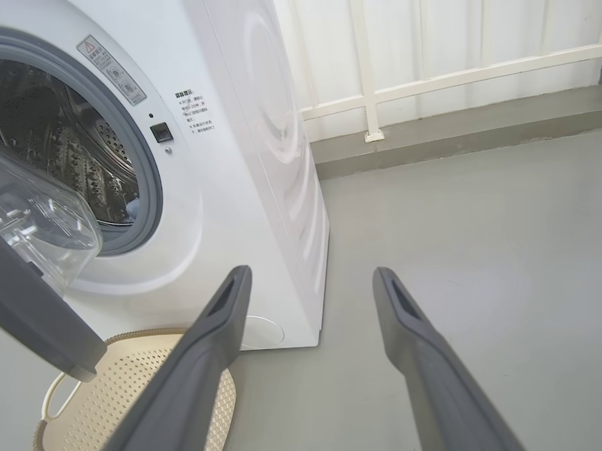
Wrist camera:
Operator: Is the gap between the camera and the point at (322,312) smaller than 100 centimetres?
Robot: Yes
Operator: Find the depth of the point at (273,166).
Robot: 45.6 centimetres
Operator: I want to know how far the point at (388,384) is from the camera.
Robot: 49.0 centimetres
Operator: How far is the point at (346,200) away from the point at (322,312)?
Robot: 47.7 centimetres
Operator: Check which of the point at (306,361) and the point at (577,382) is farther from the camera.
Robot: The point at (306,361)
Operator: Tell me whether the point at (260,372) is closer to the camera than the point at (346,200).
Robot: Yes
